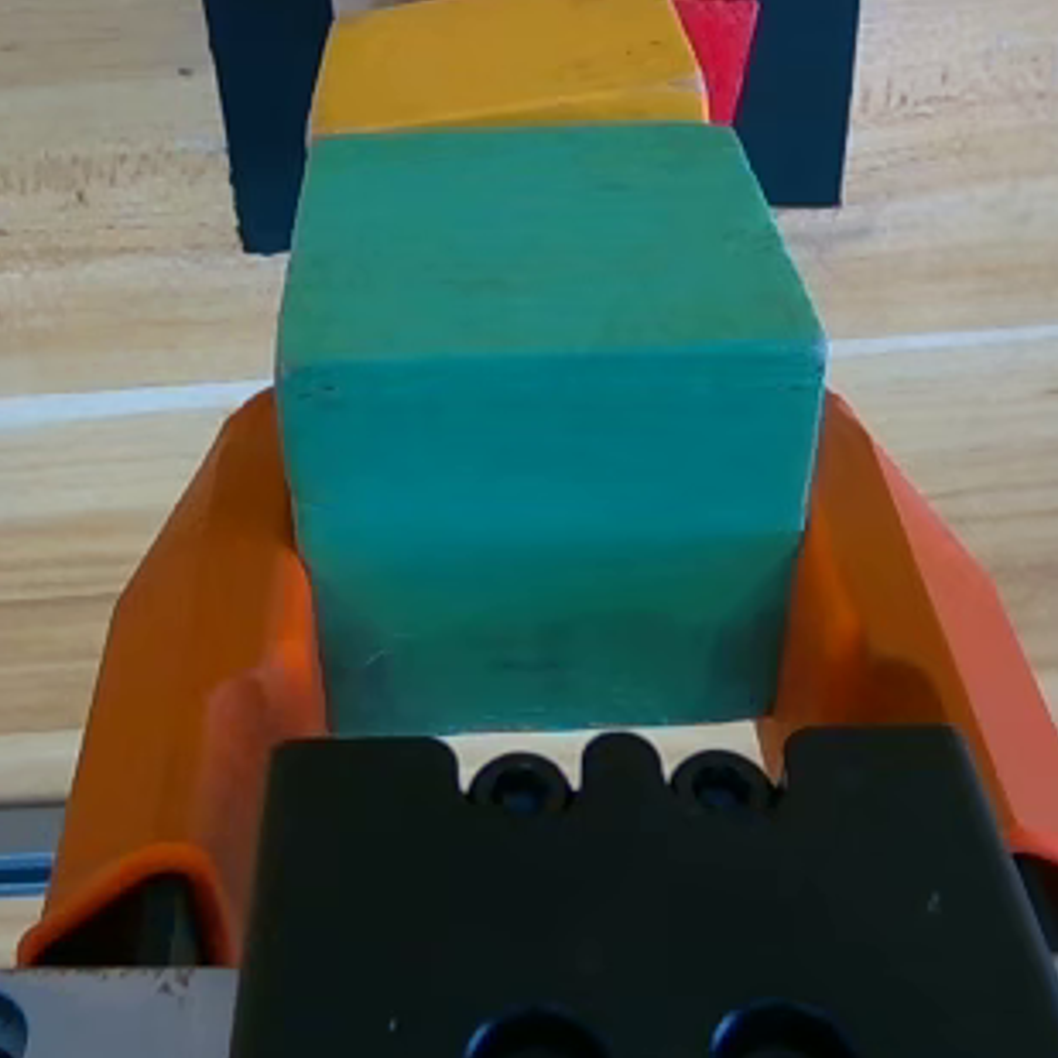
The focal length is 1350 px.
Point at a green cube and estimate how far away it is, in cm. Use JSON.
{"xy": [542, 412], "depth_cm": 10.3}
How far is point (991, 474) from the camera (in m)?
0.261
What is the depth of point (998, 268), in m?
0.235
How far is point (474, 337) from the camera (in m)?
0.103
